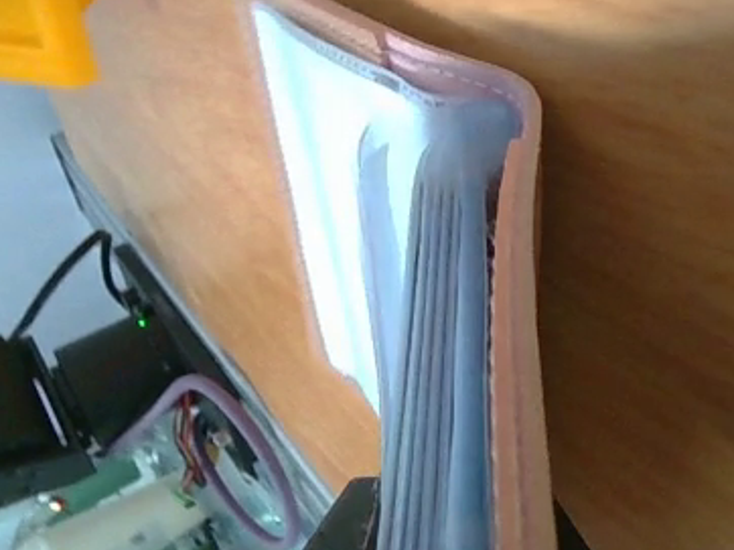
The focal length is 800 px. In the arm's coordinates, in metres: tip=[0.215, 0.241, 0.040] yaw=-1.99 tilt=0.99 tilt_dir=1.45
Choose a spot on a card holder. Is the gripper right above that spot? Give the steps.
Card holder: pixel (408, 139)
Going straight down, the gripper lands at: (639, 396)
Error right in the picture: about -0.036 m
Error up in the picture: about 0.027 m
Picture right, in the arm's axes = (cos(yaw), sin(yaw)) = (cos(-1.99), sin(-1.99)) = (-0.407, -0.913)
Picture up, in the arm's axes = (-sin(yaw), cos(yaw)) = (0.913, -0.407)
Move = error right * picture right + error up * picture up = -0.036 * (-0.407, -0.913) + 0.027 * (0.913, -0.407) = (0.039, 0.022) m
New position = tip + move = (0.215, 0.241) + (0.039, 0.022) = (0.254, 0.263) m
Distance to move = sqrt(0.039^2 + 0.022^2) = 0.045 m
Lined up (within 0.02 m)? 0.045 >= 0.02, so no
